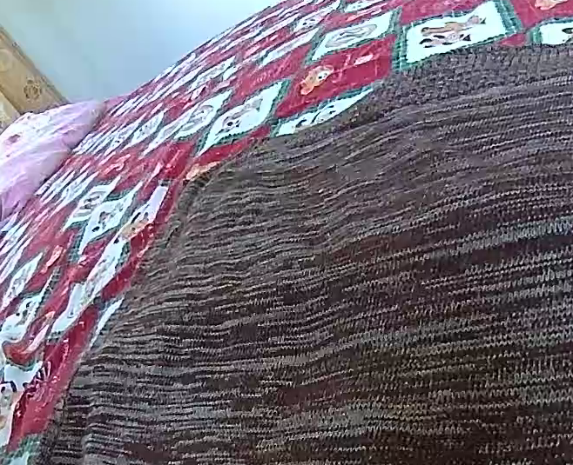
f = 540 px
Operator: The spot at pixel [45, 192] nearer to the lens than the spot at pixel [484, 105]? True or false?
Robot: false
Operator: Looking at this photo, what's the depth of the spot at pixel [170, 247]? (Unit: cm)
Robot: 29.5 cm
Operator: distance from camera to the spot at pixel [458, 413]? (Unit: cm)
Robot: 12.2 cm
